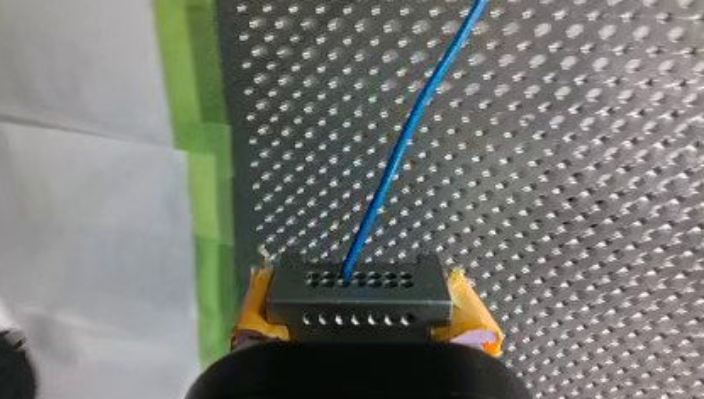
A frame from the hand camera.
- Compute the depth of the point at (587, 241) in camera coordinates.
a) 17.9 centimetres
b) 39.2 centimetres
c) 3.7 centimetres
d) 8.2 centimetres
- b
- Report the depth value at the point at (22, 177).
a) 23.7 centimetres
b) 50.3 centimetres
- b
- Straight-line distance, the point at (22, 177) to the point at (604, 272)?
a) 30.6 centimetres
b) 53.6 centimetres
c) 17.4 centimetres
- b
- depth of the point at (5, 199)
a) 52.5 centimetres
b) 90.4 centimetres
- a
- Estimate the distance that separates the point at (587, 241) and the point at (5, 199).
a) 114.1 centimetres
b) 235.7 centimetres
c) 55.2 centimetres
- c
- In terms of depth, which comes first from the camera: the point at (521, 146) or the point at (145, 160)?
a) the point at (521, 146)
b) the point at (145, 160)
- a
